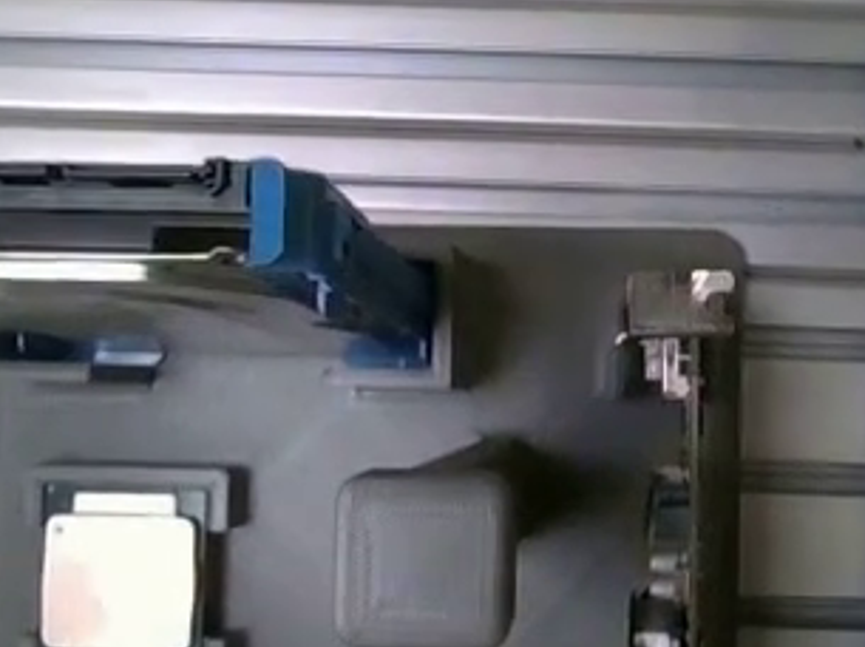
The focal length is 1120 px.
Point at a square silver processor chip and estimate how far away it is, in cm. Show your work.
Location: (120, 571)
Edges: (41, 590), (197, 590)
Span in pixels = 197 - 41 = 156 px
Real span ≈ 4.3 cm
Distance from the camera = focal length × real span / span in pixels = 1120 × 4.3 / 156 = 30.9 cm
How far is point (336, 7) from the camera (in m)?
0.335
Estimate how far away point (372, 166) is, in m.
0.333
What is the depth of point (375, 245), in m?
0.224
